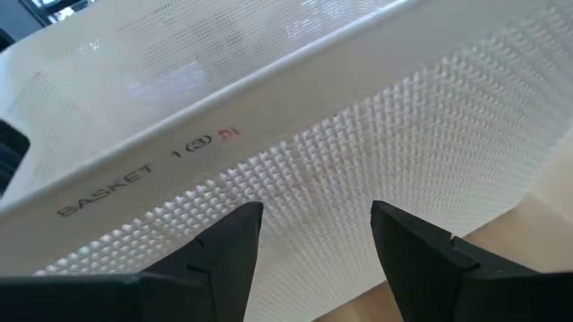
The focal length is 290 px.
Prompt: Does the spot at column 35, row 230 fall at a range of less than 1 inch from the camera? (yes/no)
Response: no

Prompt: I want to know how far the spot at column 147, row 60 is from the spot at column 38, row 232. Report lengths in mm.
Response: About 275 millimeters.

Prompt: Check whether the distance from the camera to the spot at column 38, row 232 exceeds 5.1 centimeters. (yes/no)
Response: yes

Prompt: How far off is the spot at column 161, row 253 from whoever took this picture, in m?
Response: Approximately 0.111 meters.

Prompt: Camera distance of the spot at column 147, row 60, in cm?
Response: It's roughly 31.1 centimeters from the lens.

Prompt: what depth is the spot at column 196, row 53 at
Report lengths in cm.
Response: Its depth is about 32.2 centimeters.

